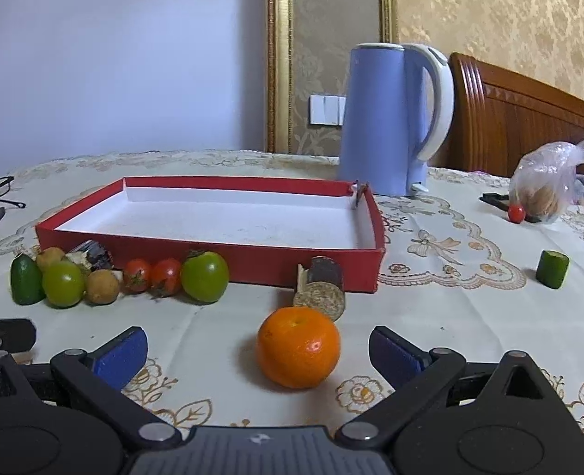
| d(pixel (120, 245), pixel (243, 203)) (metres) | 0.195 |
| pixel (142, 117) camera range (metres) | 1.014 |
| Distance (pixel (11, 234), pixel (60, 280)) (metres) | 0.233 |
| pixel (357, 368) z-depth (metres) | 0.181 |
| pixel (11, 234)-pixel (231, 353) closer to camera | pixel (231, 353) |
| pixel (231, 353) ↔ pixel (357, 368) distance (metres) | 0.072 |
